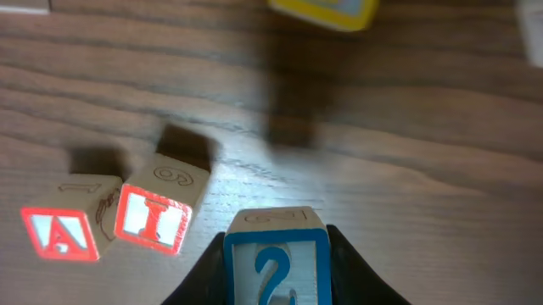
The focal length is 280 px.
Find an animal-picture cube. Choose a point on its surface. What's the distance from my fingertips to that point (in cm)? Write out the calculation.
Where the fingertips would meet: at (268, 252), depth ≈ 9.5 cm
Animal-picture cube: at (163, 191), depth ≈ 11.4 cm
Forward = object depth − fingertip depth = 11.4 − 9.5 = 1.9 cm
Right of the fingertips ≈ -4.4 cm
Down from the fingertips ≈ -1.8 cm
Straight-line distance = √(forward² + right² + down²) = √(1.9² + (-4.4)² + (-1.8)²) = 5.1 cm
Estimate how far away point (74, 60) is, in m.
0.12
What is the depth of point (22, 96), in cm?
12.7
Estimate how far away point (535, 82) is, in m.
0.11
